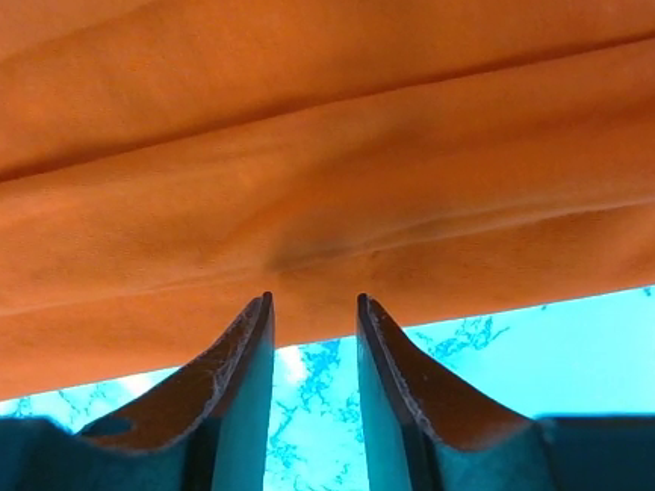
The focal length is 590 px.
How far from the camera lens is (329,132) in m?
0.14

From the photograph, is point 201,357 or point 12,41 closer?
point 201,357

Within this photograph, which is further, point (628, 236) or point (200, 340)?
point (200, 340)

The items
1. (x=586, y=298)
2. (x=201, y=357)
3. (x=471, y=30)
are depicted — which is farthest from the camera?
(x=586, y=298)

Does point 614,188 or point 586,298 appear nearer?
point 614,188

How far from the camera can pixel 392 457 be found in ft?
0.26

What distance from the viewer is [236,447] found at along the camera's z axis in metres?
0.08

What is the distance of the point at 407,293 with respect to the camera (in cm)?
16.2

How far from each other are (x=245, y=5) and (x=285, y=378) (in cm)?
12.0

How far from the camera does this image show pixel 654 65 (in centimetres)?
12.6

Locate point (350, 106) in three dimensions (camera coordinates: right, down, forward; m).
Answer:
(0.005, -0.032, 0.134)

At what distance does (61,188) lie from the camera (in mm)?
145

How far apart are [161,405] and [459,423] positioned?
41mm

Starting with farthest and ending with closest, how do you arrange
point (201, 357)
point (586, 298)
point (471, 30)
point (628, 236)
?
point (586, 298) → point (628, 236) → point (471, 30) → point (201, 357)

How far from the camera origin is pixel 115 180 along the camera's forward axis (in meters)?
0.14

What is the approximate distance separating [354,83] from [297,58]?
14mm

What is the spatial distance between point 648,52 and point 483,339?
93 mm

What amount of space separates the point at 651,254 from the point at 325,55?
9.7 cm

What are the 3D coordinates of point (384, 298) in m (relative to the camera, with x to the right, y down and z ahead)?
(0.016, 0.015, 0.164)

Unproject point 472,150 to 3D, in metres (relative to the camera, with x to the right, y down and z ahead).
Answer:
(0.034, -0.022, 0.137)

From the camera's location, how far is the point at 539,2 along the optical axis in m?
0.12

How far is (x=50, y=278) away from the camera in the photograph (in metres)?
0.16

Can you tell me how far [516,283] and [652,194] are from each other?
40mm
